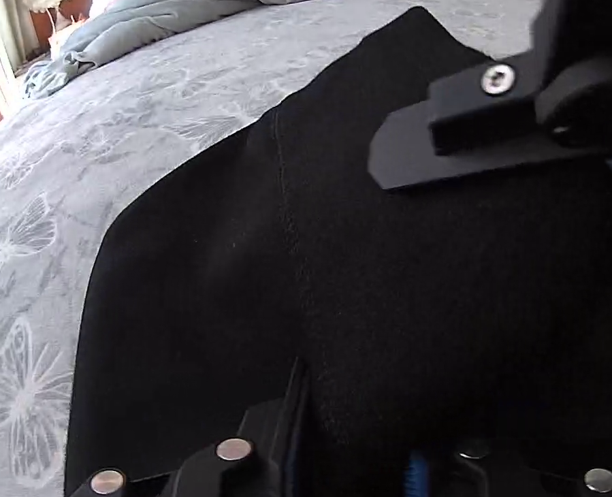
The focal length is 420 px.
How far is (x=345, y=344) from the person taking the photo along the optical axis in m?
0.091

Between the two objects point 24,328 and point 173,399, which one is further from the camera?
point 24,328

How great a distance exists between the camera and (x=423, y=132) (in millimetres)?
79

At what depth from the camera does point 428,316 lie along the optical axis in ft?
0.272

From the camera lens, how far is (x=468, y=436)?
7.8cm

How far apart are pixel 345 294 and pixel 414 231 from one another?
2.1 cm

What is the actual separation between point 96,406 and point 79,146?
403mm

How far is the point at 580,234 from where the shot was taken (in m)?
0.073

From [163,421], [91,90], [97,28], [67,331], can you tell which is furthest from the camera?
[97,28]

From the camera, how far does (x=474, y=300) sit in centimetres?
7.9

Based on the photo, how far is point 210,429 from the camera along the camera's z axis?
0.115 m

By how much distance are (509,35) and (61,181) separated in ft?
2.098

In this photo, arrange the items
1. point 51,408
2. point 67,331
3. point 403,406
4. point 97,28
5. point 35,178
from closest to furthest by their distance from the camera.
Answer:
point 403,406, point 51,408, point 67,331, point 35,178, point 97,28

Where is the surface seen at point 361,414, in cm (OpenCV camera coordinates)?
(1.1, 3.5, 8.3)

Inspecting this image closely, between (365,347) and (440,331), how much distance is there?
0.054 ft

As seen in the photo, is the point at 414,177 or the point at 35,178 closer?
the point at 414,177

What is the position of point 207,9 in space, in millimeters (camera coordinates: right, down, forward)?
(-251, -574, 884)

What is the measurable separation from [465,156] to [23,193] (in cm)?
46.5

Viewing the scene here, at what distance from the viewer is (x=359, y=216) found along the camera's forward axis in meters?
0.101

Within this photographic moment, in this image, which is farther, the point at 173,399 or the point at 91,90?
the point at 91,90

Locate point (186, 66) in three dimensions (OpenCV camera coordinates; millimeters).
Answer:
(-196, -287, 608)

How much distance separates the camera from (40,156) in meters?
0.454

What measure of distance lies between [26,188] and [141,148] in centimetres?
14.8
